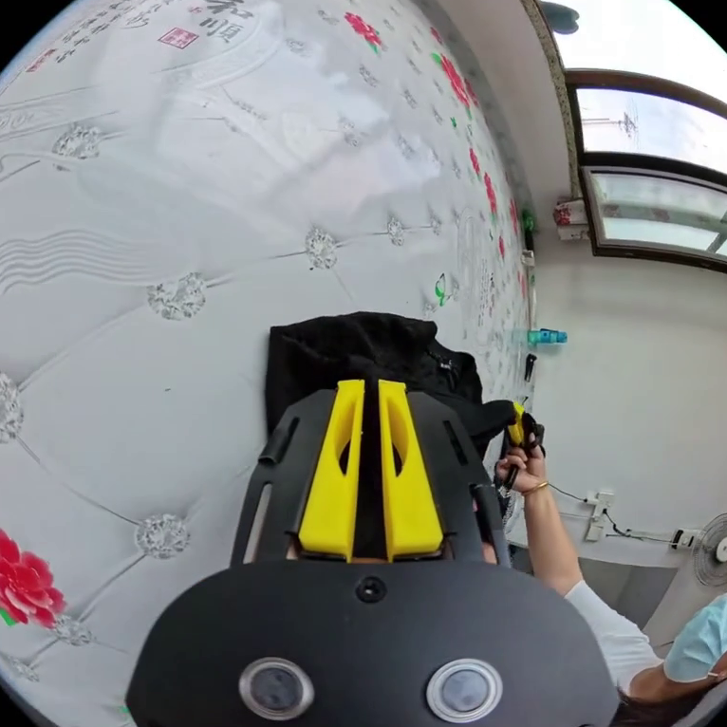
Prompt: What's the range from the camera to the point at (411, 296)? In cm, please. Tell me briefly.
Response: Estimated at 30 cm.

Prompt: is the camera less than 14 cm away from the point at (293, 256)
Write 1 for yes and 0 for no.
Response: 0

Prompt: how far away is the point at (201, 506) from the point at (493, 233)
In cm, please. Tell me briefly.
Response: roughly 84 cm

Prompt: Please report the distance between the lens and the point at (493, 233). In cm, please. Tell me briefly.
Response: The depth is 66 cm.

Prompt: Work out how far the point at (514, 354) is from the camera's viewpoint. In cm, please. Tell me briefly.
Response: 100 cm or so.

